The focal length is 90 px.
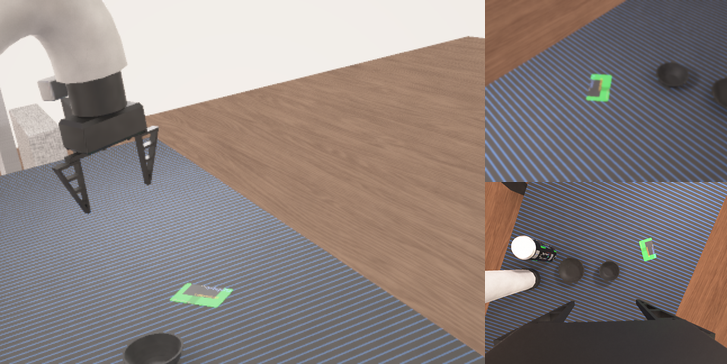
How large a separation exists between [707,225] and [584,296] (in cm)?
60.3

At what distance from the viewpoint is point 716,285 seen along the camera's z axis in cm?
129.0

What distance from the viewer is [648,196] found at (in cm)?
36.6

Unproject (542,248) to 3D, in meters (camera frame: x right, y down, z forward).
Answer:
(-0.199, -0.077, 0.279)

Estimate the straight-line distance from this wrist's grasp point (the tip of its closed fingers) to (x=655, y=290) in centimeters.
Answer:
35.0

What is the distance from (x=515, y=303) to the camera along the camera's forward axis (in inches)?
14.78

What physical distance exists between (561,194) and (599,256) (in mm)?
283

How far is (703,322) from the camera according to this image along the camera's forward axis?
1319mm

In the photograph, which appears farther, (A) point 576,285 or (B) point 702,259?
(B) point 702,259

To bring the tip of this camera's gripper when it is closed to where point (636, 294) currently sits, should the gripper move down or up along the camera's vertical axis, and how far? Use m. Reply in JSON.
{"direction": "down", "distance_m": 0.052}

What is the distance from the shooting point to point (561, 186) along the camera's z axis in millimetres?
353

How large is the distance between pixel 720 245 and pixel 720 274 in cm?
40.1

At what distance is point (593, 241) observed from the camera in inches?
14.58

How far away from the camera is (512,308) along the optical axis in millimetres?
376

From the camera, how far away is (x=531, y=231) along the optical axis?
36.0cm

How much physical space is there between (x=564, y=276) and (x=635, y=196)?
43.5 cm

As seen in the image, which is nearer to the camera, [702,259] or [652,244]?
[652,244]

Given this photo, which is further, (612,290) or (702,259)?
(702,259)

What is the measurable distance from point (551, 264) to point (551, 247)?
69mm

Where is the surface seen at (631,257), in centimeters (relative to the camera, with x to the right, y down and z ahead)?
(10.8, -6.5, 37.9)

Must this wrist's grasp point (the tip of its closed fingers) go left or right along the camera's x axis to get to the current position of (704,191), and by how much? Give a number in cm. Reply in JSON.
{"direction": "right", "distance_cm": 41.1}

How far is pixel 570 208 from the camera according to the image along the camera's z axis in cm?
36.0

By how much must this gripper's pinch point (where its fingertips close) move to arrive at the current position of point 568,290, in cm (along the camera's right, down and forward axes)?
(-15.9, 3.5, 25.8)

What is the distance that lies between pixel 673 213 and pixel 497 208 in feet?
6.266

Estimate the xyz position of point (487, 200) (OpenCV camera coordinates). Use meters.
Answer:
(-1.490, -0.910, 1.124)
